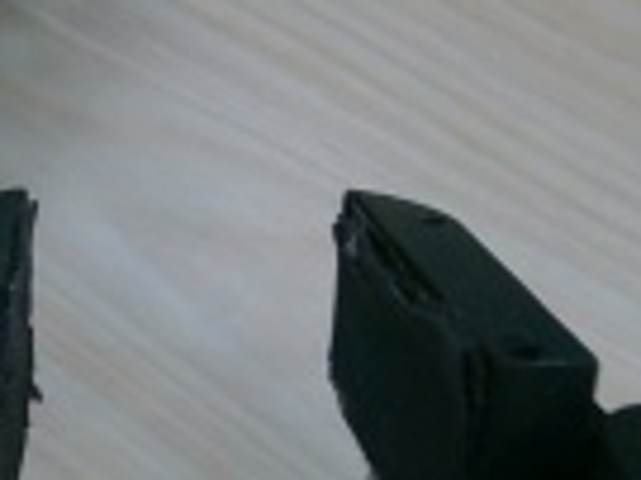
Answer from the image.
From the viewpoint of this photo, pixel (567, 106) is 9.3 inches away.
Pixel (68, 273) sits 7.7 inches from the camera.
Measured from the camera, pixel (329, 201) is 8.5 inches away.
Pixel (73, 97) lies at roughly 8.3 inches from the camera.
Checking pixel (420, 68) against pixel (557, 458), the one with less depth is pixel (557, 458).
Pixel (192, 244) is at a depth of 8.1 inches.
